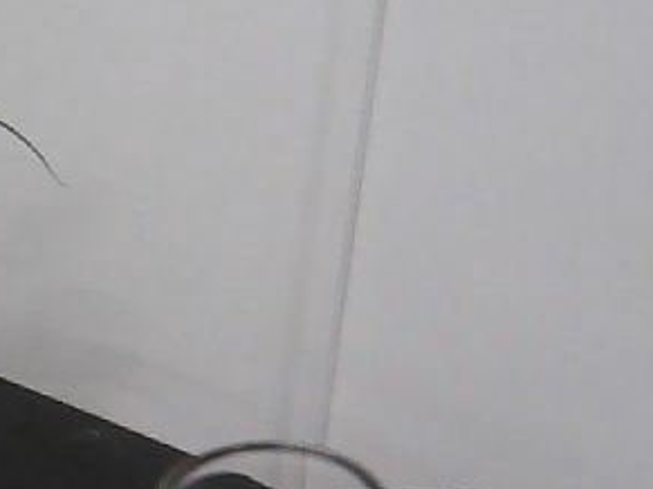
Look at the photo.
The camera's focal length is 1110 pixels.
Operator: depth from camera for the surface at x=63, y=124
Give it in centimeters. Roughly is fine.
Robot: 93
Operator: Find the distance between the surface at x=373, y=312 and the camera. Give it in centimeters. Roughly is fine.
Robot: 81
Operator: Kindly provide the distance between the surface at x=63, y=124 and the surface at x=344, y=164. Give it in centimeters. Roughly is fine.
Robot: 27
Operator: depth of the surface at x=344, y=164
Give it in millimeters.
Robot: 807
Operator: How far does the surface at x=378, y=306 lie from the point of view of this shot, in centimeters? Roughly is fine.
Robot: 81
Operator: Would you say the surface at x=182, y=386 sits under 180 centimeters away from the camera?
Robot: yep
